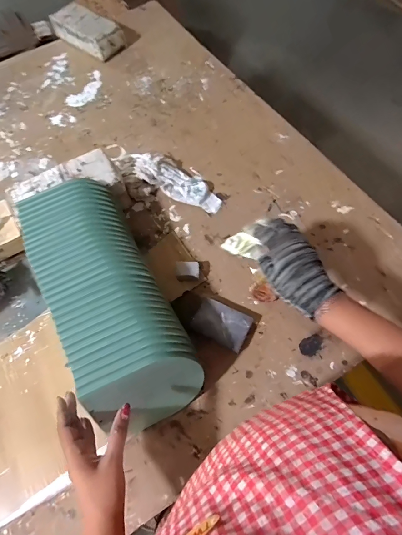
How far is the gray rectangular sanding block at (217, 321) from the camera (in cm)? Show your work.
Endpoints: (195, 313), (247, 336)
True size: about 10.5 cm
Size in pixels = sqrt((247 - 195)^2 + (336 - 313)^2) = 57 px
Focal length: about 320 px
Depth = focal length * true size / size in pixels = 320 * 10.5 / 57 = 58.9 cm
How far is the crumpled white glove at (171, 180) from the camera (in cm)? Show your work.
Endpoints: (131, 155), (220, 209)
True size: about 23.7 cm
Size in pixels = sqrt((220 - 131)^2 + (209 - 155)^2) = 104 px
Depth = focal length * true size / size in pixels = 320 * 23.7 / 104 = 72.9 cm
